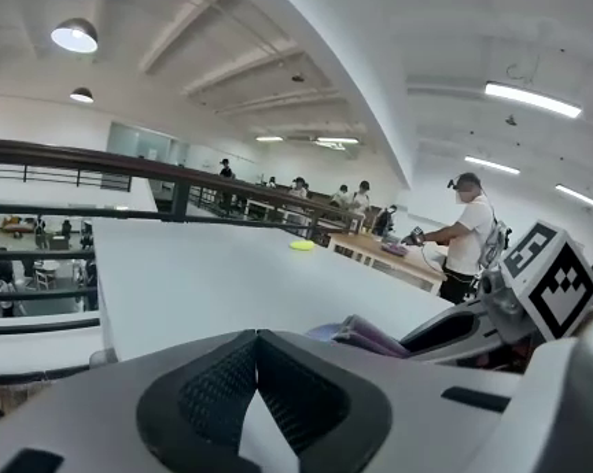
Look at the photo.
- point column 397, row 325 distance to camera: 48 centimeters
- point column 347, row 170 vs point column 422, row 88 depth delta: 302 centimeters
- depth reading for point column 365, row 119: 234 centimeters
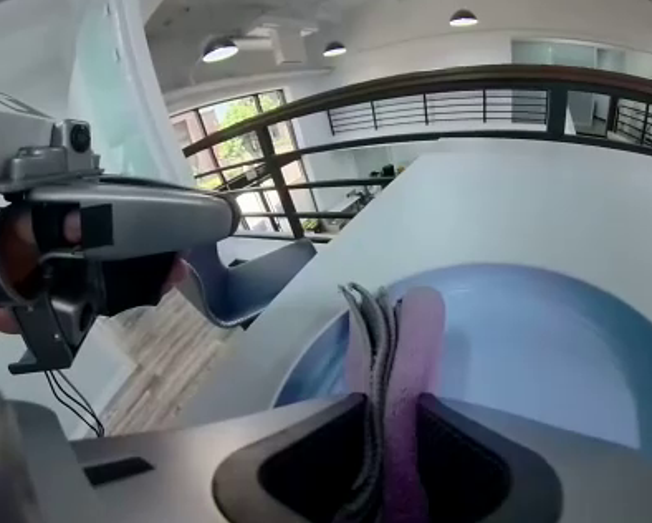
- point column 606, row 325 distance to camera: 10 centimeters
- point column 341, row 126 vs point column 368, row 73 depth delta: 164 centimeters
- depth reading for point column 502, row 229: 25 centimeters
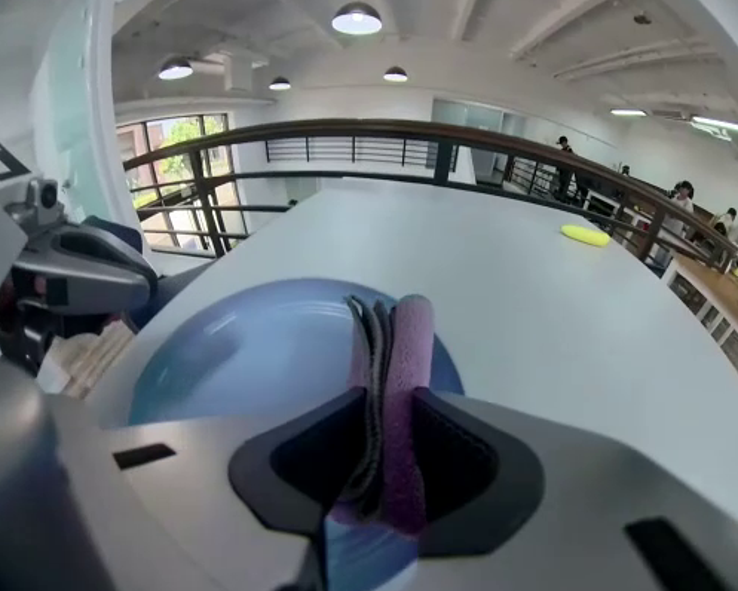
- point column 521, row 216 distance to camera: 57 centimeters
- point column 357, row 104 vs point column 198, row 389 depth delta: 472 centimeters
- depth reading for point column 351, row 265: 33 centimeters
